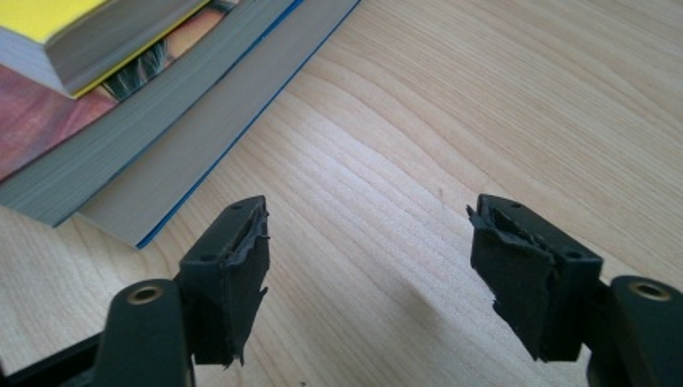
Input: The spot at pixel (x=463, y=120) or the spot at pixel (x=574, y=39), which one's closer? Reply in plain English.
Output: Depth-wise, of the spot at pixel (x=574, y=39) and the spot at pixel (x=463, y=120), the nearer is the spot at pixel (x=463, y=120).
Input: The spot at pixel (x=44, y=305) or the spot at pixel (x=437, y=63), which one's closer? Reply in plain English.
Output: Depth-wise, of the spot at pixel (x=437, y=63) and the spot at pixel (x=44, y=305), the nearer is the spot at pixel (x=44, y=305).
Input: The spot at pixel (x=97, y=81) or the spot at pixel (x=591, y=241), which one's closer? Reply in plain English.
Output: Depth-wise, of the spot at pixel (x=591, y=241) and the spot at pixel (x=97, y=81), the nearer is the spot at pixel (x=97, y=81).
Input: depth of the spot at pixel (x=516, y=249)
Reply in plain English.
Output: The distance between the lens and the spot at pixel (x=516, y=249) is 0.076 m.
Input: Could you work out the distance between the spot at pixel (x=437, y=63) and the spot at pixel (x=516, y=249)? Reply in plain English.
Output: As the crow flies, the spot at pixel (x=437, y=63) to the spot at pixel (x=516, y=249) is 0.136 m.
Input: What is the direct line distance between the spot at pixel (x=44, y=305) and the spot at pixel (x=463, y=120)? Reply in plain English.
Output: The segment joining the spot at pixel (x=44, y=305) and the spot at pixel (x=463, y=120) has a length of 0.179 m.
